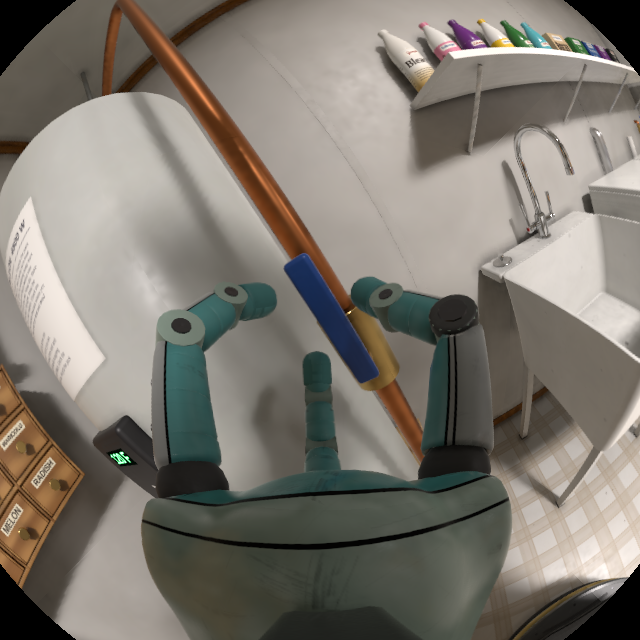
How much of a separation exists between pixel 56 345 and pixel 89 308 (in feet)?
0.28

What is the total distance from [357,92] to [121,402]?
2.812 feet

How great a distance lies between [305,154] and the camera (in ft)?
1.85

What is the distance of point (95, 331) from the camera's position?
175mm

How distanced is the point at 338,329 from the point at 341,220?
1.884ft

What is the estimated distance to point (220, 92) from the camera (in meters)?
0.47

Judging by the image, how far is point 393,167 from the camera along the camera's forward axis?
0.56 meters

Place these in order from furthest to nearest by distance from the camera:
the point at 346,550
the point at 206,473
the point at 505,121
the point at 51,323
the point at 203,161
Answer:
the point at 505,121 > the point at 203,161 > the point at 51,323 > the point at 206,473 > the point at 346,550

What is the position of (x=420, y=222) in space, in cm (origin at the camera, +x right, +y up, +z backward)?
(29.0, 28.2, -62.1)

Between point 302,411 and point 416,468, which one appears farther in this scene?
point 416,468

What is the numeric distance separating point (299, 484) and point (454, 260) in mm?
782

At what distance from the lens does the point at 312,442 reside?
12.3 centimetres

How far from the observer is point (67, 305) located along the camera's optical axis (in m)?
0.16

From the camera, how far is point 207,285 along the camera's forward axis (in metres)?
0.24

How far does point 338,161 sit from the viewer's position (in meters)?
0.57

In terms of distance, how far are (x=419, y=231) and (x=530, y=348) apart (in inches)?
19.21

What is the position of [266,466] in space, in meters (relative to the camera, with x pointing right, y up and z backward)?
(-0.068, -0.187, -0.265)

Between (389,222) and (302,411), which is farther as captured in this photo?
(389,222)

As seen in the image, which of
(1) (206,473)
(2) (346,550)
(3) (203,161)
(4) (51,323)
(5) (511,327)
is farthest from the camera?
(5) (511,327)

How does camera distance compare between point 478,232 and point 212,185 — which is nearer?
point 212,185

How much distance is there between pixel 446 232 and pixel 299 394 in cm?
62.8

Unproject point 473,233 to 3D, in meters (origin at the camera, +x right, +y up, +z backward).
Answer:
(0.475, 0.268, -0.614)

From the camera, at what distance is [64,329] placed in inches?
6.33
